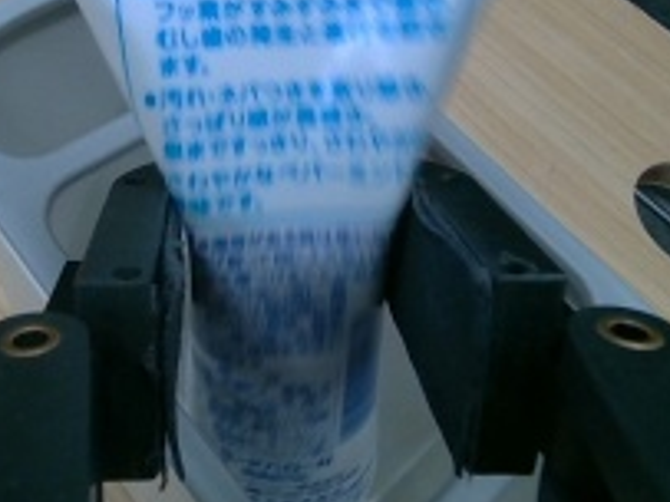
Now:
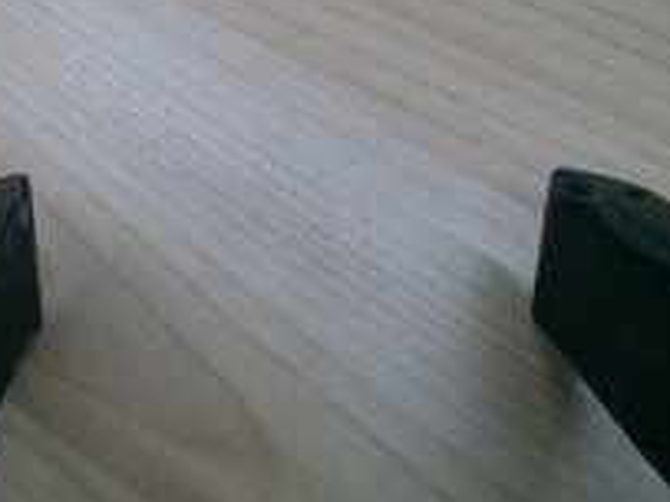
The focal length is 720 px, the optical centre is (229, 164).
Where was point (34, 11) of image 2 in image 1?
out of view
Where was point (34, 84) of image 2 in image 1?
out of view
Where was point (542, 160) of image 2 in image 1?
out of view
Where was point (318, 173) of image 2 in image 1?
out of view
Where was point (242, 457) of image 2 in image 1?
out of view
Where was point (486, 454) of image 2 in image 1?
out of view
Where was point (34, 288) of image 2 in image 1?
on the gripper
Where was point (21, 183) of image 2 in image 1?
on the gripper
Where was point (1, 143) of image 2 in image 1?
out of view
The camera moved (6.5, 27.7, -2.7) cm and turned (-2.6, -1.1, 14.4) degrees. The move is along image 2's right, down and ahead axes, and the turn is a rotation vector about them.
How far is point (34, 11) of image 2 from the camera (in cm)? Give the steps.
In image 1: out of view, so can't triangulate
Depth ≈ 13.4 cm
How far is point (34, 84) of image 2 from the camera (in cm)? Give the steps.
In image 1: out of view, so can't triangulate
Depth ≈ 12.6 cm
